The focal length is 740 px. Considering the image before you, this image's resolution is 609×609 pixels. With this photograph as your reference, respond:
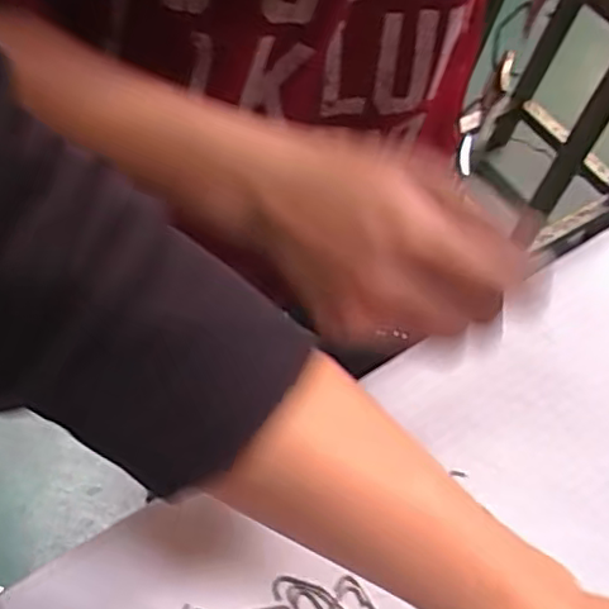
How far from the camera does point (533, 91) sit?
1.373 meters

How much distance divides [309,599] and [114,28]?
1.005ft

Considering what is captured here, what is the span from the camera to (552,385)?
17.75 inches

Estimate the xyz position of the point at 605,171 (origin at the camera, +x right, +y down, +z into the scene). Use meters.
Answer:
(0.518, -0.231, 1.362)

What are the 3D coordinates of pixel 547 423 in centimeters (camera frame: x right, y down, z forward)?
(13.7, 6.8, 44.3)

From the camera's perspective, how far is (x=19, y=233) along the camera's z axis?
0.199m

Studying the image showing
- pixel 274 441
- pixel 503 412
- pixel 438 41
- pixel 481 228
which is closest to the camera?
pixel 274 441

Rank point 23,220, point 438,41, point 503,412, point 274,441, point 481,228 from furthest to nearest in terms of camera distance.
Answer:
point 503,412, point 438,41, point 481,228, point 274,441, point 23,220

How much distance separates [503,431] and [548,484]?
0.119 ft

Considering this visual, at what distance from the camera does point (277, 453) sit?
0.819 ft

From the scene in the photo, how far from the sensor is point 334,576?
0.386m

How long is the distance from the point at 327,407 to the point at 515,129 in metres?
1.398

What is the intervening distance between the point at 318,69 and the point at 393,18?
0.043 metres

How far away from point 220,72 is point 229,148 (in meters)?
0.093

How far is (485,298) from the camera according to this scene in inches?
11.41

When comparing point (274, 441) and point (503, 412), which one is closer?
point (274, 441)

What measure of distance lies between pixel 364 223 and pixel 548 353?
221 mm

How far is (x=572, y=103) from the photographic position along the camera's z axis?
52.52 inches

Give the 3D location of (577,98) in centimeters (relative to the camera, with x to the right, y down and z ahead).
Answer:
(45.7, -34.9, 131.9)

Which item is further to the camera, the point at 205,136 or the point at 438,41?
the point at 438,41

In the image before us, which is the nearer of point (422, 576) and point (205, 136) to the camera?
point (422, 576)

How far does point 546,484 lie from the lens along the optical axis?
16.75 inches

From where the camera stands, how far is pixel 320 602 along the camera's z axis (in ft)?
1.245
